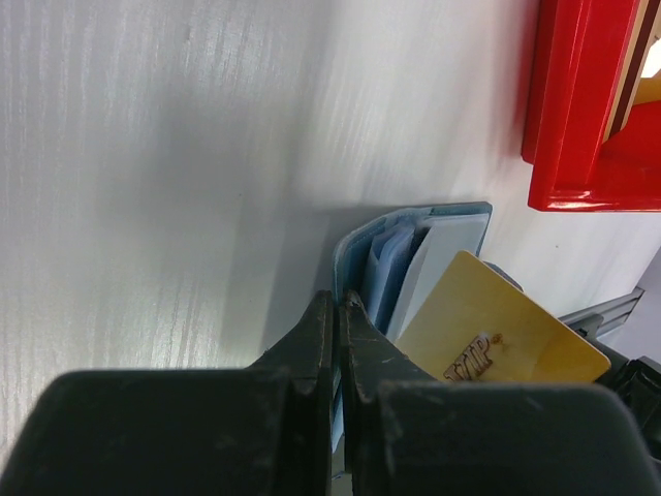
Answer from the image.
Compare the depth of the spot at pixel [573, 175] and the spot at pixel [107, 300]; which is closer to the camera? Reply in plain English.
Between the spot at pixel [573, 175] and the spot at pixel [107, 300], the one that comes first in depth is the spot at pixel [107, 300].
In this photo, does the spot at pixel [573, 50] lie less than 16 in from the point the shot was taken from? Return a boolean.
true
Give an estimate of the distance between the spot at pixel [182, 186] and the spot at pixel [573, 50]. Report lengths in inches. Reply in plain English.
In the real scene, the spot at pixel [182, 186] and the spot at pixel [573, 50] are separated by 6.5 in, point to point.
